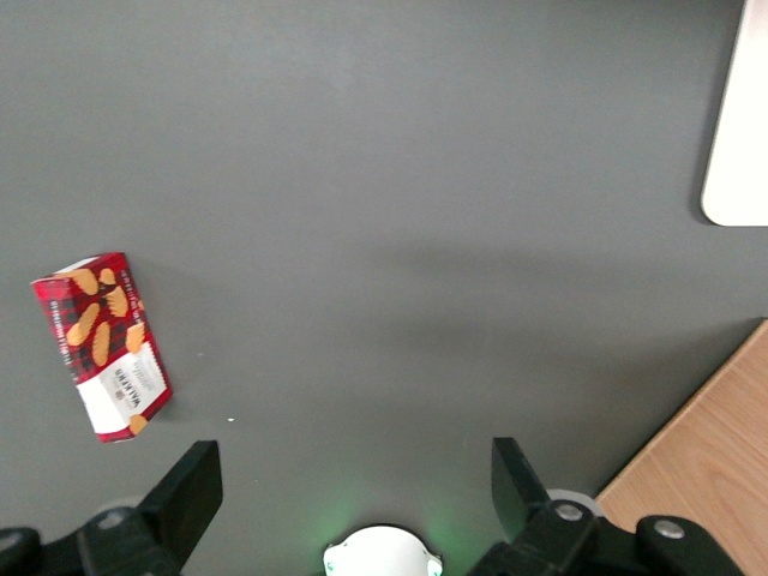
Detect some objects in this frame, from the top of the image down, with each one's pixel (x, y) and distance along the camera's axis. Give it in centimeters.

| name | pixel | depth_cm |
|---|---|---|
| red Walkers shortbread box | [94, 309] | 53.4 |
| wooden board | [708, 466] | 55.3 |

